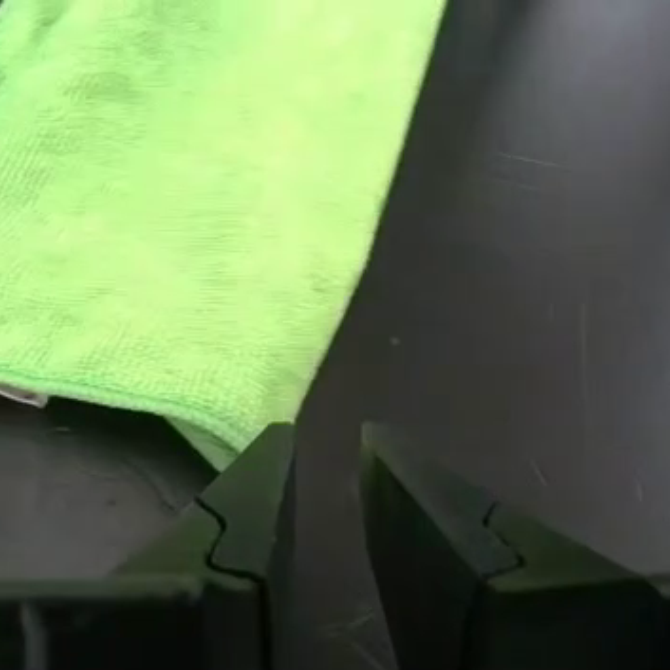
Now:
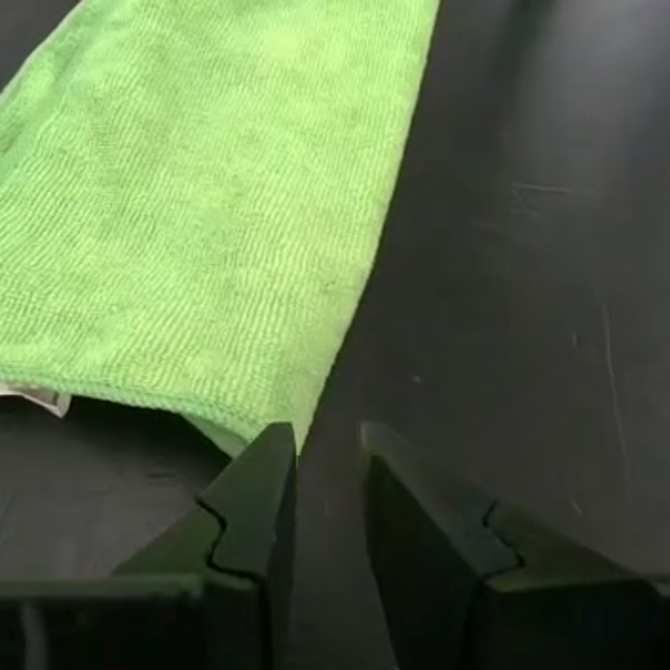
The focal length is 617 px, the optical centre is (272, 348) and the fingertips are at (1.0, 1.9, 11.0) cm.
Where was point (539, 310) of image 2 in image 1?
[520, 289]
